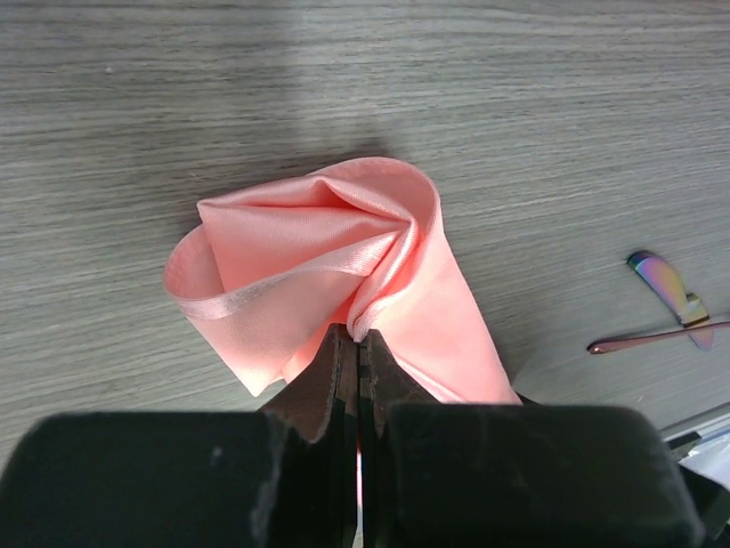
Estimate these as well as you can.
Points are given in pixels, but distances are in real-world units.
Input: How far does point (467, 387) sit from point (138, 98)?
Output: roughly 17.6 cm
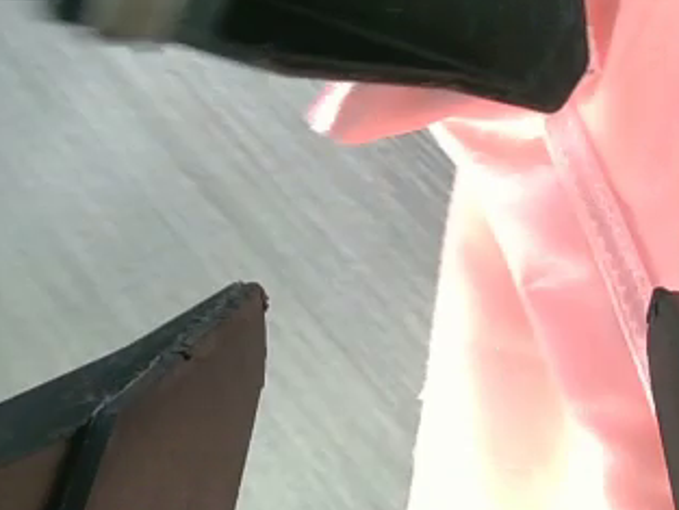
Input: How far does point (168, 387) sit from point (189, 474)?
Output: roughly 1.6 cm
